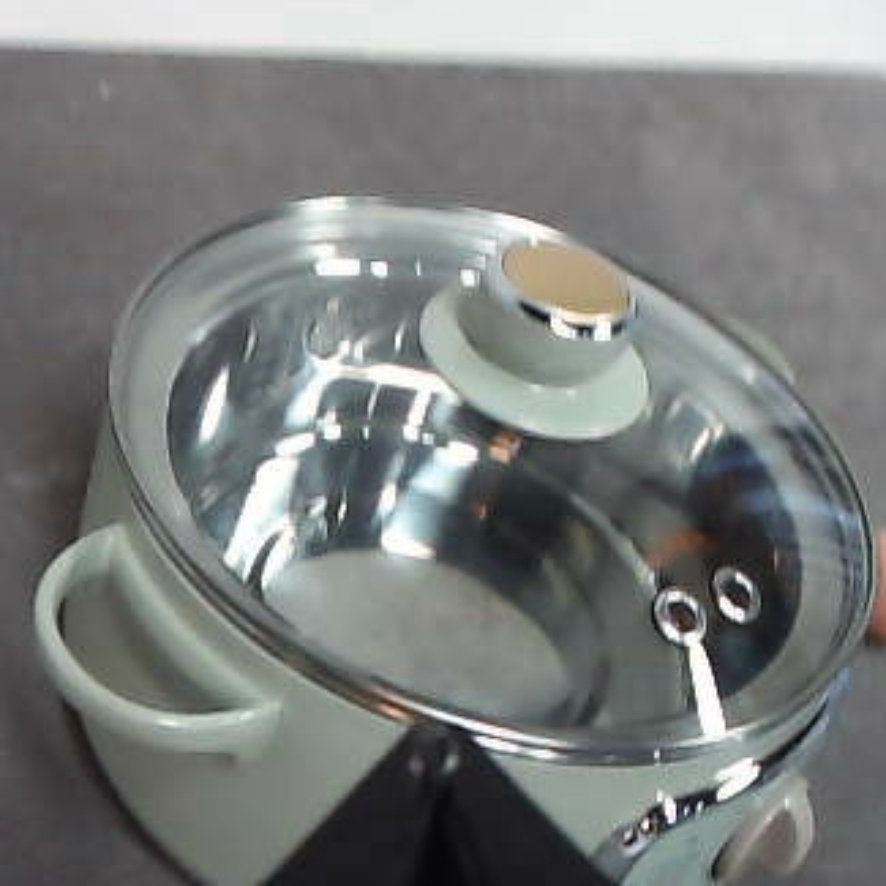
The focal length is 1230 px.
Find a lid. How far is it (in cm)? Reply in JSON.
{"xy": [453, 475], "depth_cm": 48.6}
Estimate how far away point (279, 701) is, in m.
0.302
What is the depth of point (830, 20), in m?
1.055
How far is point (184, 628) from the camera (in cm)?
31.1
